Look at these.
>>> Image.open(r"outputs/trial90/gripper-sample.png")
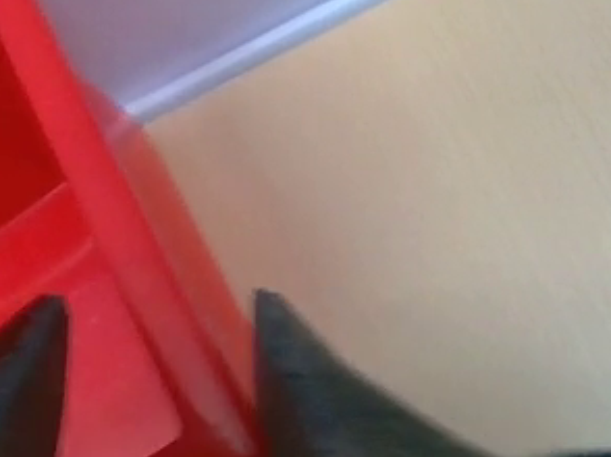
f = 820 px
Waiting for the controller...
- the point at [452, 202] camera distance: 20.4cm
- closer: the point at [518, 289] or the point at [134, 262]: The point at [134, 262]
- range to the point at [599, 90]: 20.2cm
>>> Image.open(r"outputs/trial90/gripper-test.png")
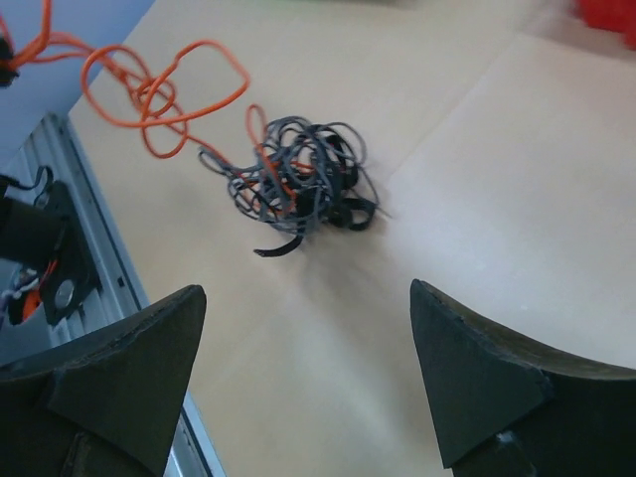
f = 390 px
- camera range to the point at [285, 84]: 33.8cm
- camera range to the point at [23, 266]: 43.6cm
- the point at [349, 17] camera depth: 32.8cm
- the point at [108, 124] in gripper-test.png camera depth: 48.9cm
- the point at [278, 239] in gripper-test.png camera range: 28.0cm
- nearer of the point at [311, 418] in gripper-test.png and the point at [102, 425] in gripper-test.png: The point at [102, 425] in gripper-test.png
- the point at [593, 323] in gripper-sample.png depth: 18.7cm
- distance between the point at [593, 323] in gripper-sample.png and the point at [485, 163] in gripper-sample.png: 4.4cm
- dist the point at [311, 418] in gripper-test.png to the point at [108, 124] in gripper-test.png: 44.9cm
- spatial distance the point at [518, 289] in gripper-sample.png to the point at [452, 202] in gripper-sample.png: 2.6cm
